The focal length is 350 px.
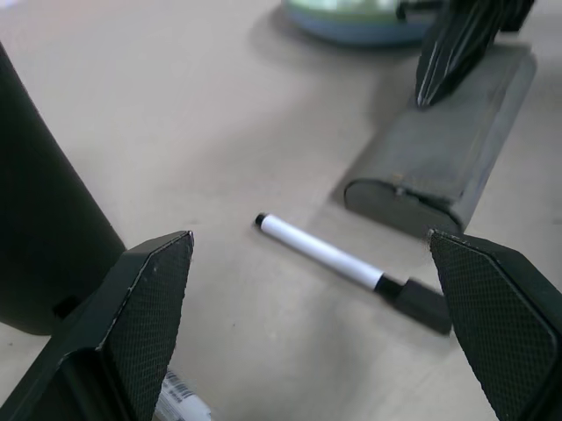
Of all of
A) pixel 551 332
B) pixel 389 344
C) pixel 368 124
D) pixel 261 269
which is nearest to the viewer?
pixel 551 332

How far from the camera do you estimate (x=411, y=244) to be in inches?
6.79

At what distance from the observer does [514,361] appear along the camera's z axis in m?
0.065

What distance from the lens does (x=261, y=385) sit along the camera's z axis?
0.139m

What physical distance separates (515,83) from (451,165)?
85mm

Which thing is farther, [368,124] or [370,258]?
[368,124]

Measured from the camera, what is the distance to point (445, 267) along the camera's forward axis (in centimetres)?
9.3

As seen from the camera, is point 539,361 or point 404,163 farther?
point 404,163

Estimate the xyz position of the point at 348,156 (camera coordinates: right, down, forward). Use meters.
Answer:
(0.042, -0.035, 0.216)

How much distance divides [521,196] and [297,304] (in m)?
0.132

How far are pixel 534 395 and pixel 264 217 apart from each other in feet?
0.463

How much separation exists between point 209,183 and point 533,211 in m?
0.181

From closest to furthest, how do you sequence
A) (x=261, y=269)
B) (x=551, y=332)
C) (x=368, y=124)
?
1. (x=551, y=332)
2. (x=261, y=269)
3. (x=368, y=124)

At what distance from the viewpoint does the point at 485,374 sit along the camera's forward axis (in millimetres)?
75

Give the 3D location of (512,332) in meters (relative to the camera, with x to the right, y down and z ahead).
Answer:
(0.044, 0.023, 0.065)

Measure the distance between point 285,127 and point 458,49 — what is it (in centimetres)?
11.5

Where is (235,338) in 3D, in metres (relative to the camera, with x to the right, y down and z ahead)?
(-0.020, 0.056, 0.154)

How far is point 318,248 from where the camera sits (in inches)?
6.72

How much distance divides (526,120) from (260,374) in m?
0.221

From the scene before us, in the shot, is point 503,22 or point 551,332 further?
point 503,22

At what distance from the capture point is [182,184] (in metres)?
0.224

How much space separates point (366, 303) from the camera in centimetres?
15.6

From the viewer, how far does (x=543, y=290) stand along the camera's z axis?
6.4 cm
